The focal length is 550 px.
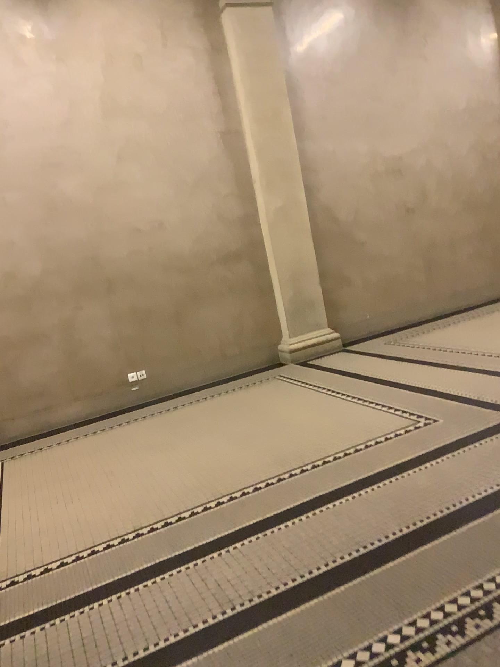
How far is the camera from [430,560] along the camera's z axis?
2254mm

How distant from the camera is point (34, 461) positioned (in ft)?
15.1

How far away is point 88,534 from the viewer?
3072 millimetres

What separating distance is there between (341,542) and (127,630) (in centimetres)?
97

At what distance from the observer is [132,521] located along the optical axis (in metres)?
3.13

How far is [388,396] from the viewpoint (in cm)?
456

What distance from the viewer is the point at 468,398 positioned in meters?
4.11

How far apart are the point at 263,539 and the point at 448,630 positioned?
1.00 metres

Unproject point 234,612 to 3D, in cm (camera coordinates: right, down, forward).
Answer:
(-6, 111, 215)

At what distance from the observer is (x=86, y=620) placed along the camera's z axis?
2289 millimetres

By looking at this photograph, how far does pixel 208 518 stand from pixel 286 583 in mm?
813

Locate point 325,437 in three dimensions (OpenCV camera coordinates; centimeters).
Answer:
(54, 78, 387)

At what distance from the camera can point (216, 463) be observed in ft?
12.4

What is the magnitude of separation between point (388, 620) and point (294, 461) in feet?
5.33

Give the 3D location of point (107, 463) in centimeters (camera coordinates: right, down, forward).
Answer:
(-107, 104, 417)

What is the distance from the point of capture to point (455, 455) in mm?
3148
